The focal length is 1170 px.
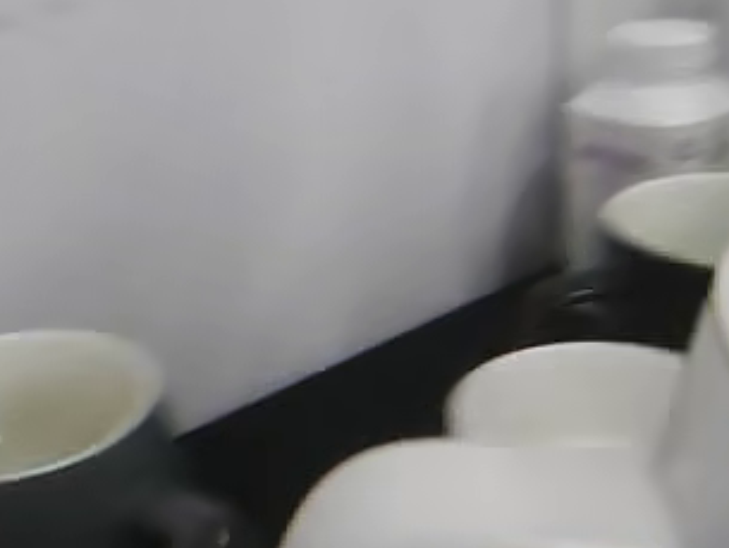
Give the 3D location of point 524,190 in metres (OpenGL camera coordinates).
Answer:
(0.072, 0.038, -0.546)

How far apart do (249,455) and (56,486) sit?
155 millimetres

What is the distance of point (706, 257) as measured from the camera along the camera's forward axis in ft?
1.384

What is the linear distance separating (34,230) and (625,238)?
0.193 m

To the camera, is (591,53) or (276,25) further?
(591,53)

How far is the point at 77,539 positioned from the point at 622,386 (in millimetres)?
150

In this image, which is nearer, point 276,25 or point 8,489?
point 8,489

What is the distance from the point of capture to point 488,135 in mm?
519

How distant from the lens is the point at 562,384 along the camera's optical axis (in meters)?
0.328

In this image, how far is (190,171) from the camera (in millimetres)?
412

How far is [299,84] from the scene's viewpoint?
0.438 m

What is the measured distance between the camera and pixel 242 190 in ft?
1.414

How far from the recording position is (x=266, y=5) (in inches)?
16.41

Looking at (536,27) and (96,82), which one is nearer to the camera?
(96,82)

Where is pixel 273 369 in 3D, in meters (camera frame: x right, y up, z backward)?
(-0.036, -0.038, -0.468)

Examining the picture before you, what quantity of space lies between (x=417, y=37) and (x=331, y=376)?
141mm

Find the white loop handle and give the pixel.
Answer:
[440, 510]

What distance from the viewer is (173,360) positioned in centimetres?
43.1
